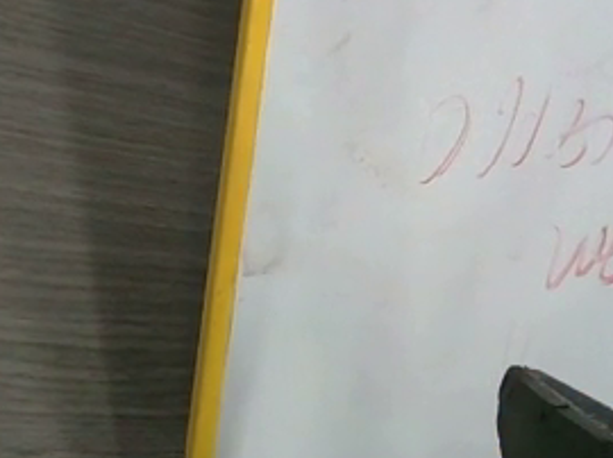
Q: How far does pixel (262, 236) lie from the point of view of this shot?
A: 21.4 cm
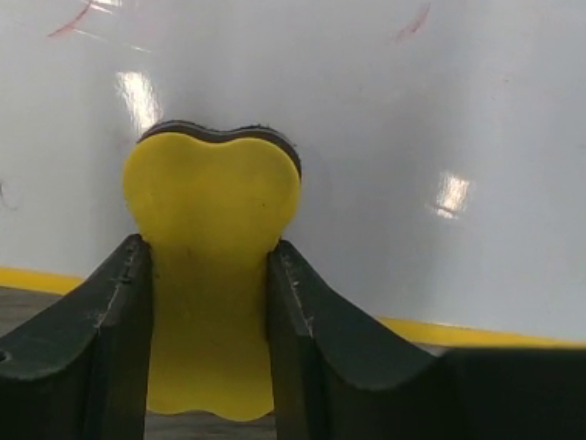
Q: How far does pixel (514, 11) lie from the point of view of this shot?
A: 14.0 cm
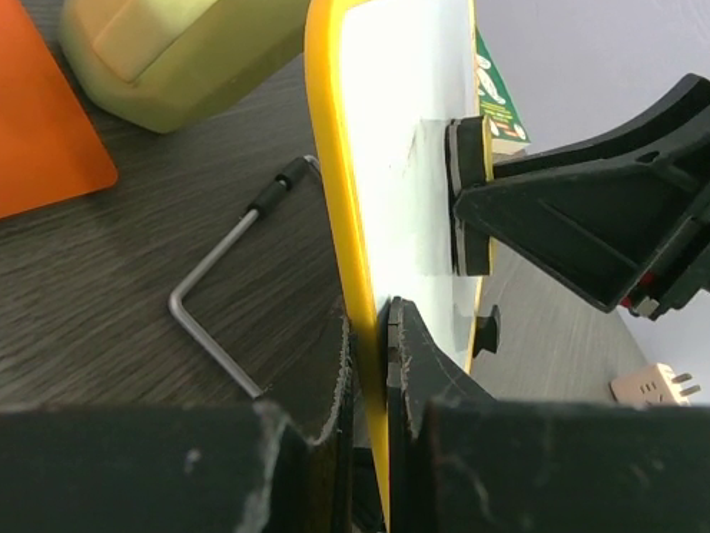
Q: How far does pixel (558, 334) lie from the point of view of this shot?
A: 54.9 cm
